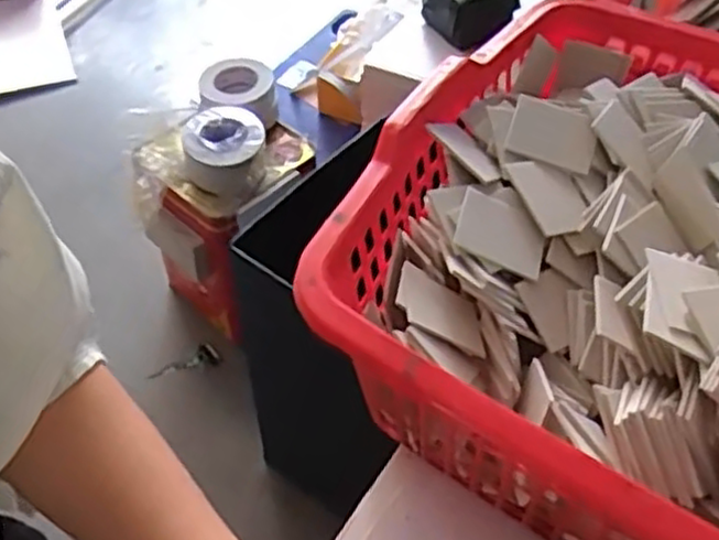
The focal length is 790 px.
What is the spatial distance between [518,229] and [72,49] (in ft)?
6.33

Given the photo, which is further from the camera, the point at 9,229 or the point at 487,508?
the point at 487,508

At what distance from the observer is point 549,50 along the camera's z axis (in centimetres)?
58.5

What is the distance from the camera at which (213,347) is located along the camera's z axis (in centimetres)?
148.4

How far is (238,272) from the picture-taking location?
1222 mm

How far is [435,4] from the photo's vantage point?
1387mm

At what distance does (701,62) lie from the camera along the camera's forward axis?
56.7 centimetres

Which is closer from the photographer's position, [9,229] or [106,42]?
[9,229]

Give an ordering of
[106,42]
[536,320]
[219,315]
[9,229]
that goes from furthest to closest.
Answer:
[106,42] → [219,315] → [536,320] → [9,229]

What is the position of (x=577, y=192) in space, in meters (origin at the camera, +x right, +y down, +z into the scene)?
(0.133, -0.048, 0.493)

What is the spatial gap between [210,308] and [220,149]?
1.229 ft

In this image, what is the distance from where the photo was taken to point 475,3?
130.8 cm

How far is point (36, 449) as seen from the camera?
1.341 feet

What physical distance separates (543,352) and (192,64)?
1.87m

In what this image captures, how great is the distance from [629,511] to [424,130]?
25.7 cm

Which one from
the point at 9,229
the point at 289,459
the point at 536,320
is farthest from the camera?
the point at 289,459

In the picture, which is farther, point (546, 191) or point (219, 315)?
point (219, 315)

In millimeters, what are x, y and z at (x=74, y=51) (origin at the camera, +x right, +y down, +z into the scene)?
(-771, -592, 2098)

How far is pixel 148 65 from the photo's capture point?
6.883 ft

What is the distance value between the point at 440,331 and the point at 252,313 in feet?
2.73

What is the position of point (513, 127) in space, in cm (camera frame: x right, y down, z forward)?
(9.7, -9.0, 50.7)

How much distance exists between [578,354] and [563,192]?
3.99 inches

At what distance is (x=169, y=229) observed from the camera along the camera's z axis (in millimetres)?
1317
